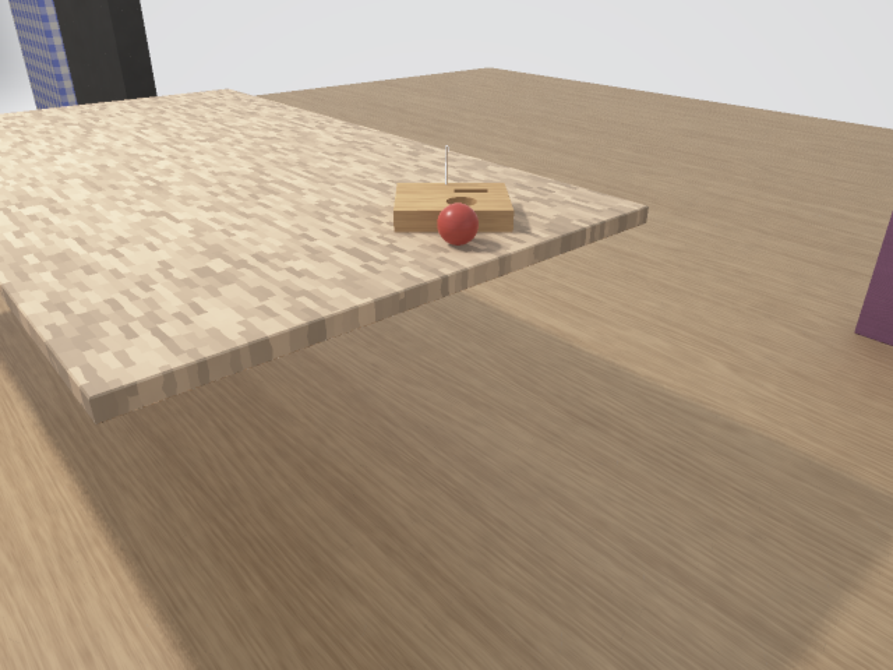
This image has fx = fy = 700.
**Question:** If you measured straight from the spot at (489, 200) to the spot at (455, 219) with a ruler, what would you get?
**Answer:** 13.0 cm.

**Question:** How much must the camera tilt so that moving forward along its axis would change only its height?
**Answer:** 62 degrees.

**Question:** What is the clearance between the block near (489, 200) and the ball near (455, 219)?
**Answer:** 1.9 cm.

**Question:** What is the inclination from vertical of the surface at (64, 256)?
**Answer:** 90 degrees.

